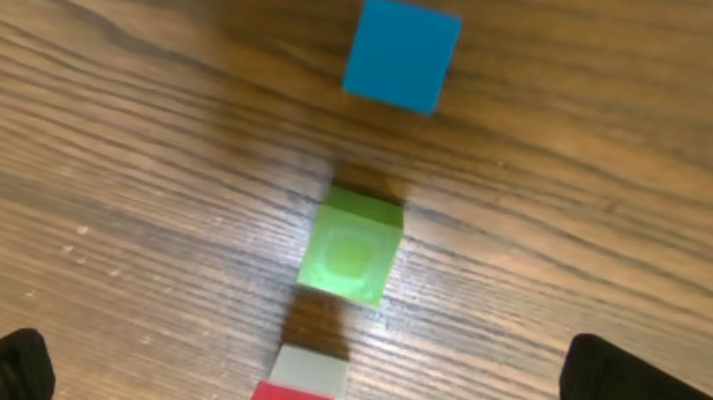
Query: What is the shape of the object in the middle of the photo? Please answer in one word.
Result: Cube
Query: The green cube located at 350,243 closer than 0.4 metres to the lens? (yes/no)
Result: Yes
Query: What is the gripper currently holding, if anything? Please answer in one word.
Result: Nothing
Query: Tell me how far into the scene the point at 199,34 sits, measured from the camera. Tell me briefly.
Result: Its depth is about 0.177 metres.
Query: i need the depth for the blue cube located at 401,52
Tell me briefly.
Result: Approximately 0.151 metres.
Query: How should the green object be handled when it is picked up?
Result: Grip it gently but firmly by two opposite sides and lift it straight up.
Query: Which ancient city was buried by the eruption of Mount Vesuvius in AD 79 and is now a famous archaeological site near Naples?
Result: Pompeii
